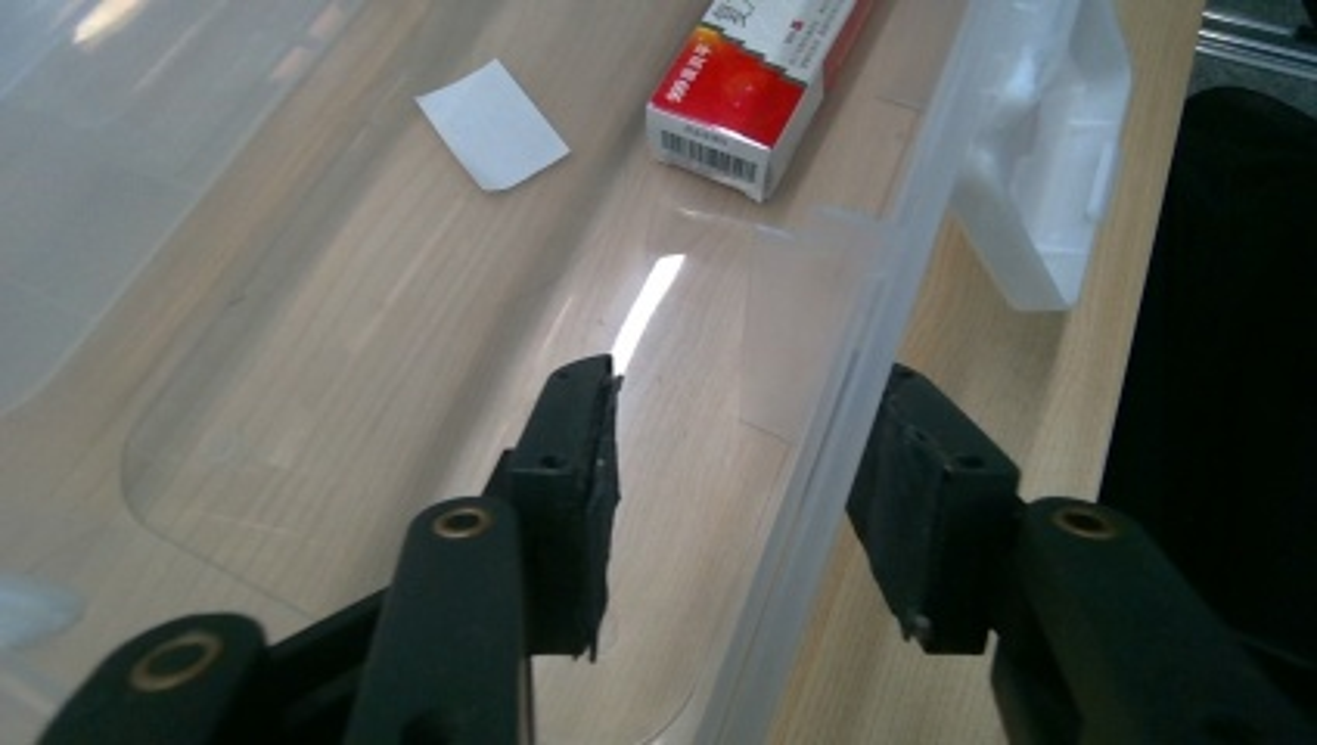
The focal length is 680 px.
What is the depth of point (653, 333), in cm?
19.8
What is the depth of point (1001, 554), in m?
0.077
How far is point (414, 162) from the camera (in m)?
0.227
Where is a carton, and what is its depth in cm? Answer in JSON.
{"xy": [743, 85], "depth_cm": 19.4}
